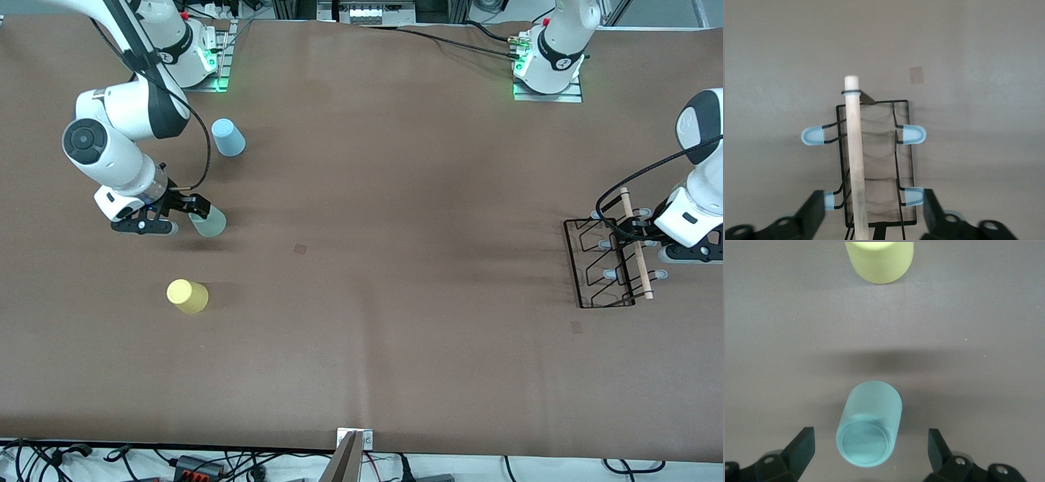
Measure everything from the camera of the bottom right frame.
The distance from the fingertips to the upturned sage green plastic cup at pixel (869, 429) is 0.013 m.
